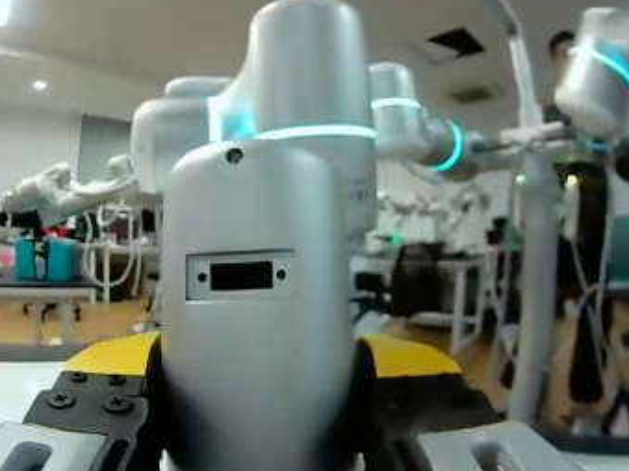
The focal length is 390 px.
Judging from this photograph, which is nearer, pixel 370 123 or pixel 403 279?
pixel 370 123

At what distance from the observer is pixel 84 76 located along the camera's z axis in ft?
10.903

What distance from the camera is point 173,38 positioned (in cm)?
292.4

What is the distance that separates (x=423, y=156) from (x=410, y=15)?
8.036 feet

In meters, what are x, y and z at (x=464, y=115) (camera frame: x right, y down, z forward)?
(2.016, -1.495, 4.752)

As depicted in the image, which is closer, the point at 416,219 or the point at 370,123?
the point at 370,123

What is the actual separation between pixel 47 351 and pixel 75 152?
486.3 centimetres

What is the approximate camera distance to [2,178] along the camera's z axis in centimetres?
364.6

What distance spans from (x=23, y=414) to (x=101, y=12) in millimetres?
3101

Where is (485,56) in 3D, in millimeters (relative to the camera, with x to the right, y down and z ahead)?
(1699, -1635, 3254)

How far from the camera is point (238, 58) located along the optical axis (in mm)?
3402

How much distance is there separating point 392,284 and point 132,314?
2836 millimetres

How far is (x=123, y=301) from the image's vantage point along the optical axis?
14.867ft

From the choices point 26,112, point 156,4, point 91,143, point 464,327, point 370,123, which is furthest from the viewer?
point 91,143

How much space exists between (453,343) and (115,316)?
10.818ft

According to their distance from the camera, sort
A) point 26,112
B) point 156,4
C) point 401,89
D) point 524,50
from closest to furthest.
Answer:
point 401,89 → point 524,50 → point 156,4 → point 26,112

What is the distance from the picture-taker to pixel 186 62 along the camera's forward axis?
340.5 cm

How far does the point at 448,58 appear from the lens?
3.351 m

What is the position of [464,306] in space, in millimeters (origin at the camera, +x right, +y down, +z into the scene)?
(1321, 660, 3263)

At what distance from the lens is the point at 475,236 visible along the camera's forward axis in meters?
4.672

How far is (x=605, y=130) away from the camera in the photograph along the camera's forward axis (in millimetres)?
464

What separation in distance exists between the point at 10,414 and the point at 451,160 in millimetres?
943

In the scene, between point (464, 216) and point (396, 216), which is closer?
point (464, 216)
